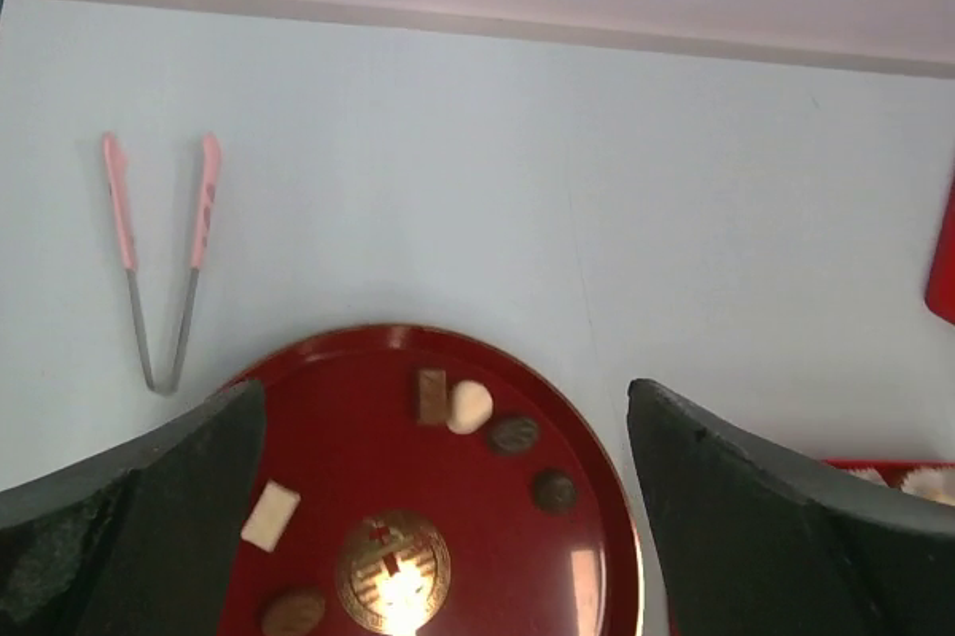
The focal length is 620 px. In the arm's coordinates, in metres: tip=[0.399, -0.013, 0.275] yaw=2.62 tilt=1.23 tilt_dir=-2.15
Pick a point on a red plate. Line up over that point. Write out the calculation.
Red plate: at (538, 617)
Spot straight below the gripper: (385, 487)
Error right in the image: about 0.096 m
Error up in the image: about -0.077 m
Image right, in the arm's axes = (cos(yaw), sin(yaw)) = (cos(2.62), sin(2.62)) = (-0.867, 0.498)
Image up, in the arm's axes = (-sin(yaw), cos(yaw)) = (-0.498, -0.867)
Move = error right * image right + error up * image up = 0.096 * (-0.867, 0.498) + (-0.077) * (-0.498, -0.867) = (-0.045, 0.115) m
Target = tip + move = (0.399, -0.013) + (-0.045, 0.115) = (0.354, 0.102) m
Distance to move = sqrt((-0.045)^2 + 0.115^2) = 0.123 m
Already lined up (within 0.02 m)? 0.123 >= 0.02, so no
